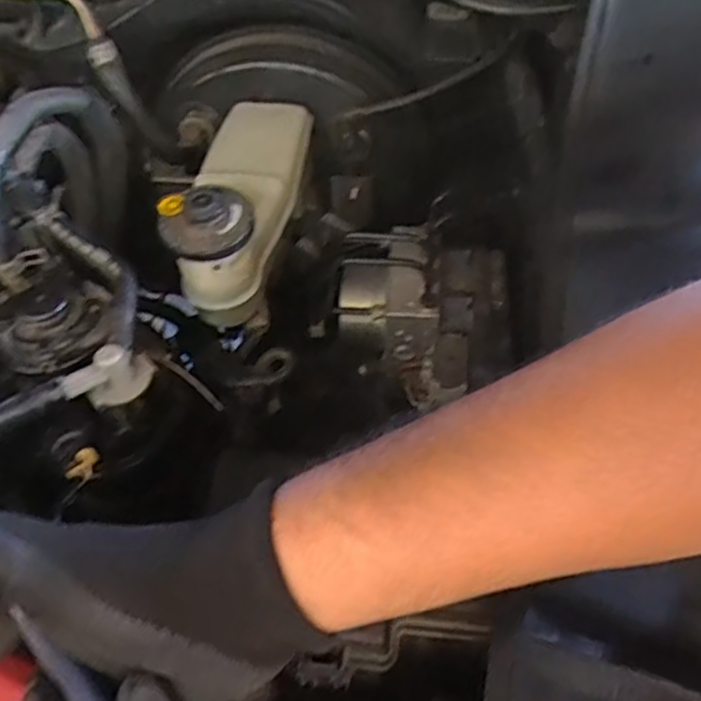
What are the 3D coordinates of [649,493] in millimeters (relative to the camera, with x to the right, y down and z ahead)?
(91, 43, 206)

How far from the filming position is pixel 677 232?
31.8 centimetres

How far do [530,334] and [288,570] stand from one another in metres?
0.22

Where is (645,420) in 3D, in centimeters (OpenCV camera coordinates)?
(8.9, 2.1, 20.5)

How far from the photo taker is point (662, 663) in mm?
262

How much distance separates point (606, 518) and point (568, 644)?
103mm

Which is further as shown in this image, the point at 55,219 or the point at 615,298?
the point at 55,219

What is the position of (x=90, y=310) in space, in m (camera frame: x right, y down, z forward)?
(-0.146, -0.023, 0.384)

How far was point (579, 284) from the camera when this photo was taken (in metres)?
0.34

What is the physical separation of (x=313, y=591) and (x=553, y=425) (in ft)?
0.32

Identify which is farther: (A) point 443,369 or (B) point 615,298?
(A) point 443,369

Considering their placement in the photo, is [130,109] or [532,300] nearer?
[532,300]

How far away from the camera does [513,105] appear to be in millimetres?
523

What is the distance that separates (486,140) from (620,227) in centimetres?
25.7

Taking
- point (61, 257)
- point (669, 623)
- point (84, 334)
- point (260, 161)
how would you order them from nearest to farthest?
point (669, 623) < point (84, 334) < point (61, 257) < point (260, 161)

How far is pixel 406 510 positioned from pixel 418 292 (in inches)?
10.01

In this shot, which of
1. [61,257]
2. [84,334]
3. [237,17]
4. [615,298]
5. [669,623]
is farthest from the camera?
[237,17]

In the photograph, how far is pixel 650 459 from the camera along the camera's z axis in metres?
0.20

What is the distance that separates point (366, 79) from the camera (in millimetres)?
557

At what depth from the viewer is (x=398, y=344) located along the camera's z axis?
0.48 metres

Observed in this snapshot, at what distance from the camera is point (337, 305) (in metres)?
0.49

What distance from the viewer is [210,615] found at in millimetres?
227
